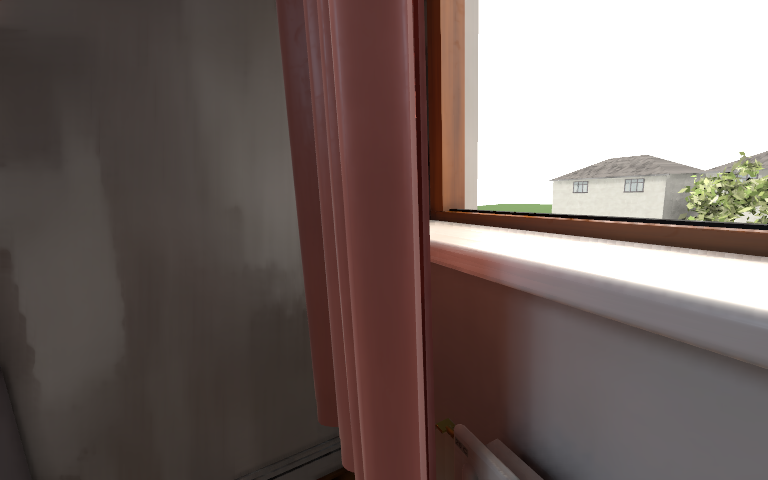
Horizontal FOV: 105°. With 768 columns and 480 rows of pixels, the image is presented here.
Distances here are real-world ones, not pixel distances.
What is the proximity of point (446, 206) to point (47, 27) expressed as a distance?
94.1 cm

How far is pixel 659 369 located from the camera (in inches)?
10.67

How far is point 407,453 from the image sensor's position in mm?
422

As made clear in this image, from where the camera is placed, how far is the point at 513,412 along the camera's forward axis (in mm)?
431

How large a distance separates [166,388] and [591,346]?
99.5 cm

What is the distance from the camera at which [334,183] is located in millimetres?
447

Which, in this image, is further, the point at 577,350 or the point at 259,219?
the point at 259,219

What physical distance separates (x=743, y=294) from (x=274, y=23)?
103.8 centimetres

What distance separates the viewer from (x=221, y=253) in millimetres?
832

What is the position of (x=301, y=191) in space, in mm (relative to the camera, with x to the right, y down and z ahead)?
(-178, -105, 645)

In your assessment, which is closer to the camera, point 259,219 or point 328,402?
point 328,402

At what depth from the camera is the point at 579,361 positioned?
33.6cm

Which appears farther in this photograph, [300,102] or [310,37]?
[300,102]

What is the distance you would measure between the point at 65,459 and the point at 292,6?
3.850 ft

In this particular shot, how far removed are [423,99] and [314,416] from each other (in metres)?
1.085

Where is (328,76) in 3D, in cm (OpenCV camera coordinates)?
(-7.9, -23.3, 42.6)

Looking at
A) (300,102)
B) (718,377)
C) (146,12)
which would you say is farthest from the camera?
(146,12)

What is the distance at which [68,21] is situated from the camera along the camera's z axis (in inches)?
25.31

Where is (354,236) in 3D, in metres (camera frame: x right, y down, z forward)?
(-0.038, -0.004, 0.380)

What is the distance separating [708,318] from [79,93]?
1.073 meters

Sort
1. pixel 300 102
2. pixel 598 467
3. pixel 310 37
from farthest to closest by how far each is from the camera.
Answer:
pixel 300 102, pixel 310 37, pixel 598 467

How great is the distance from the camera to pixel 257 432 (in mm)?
940

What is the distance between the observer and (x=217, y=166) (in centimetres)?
80.2
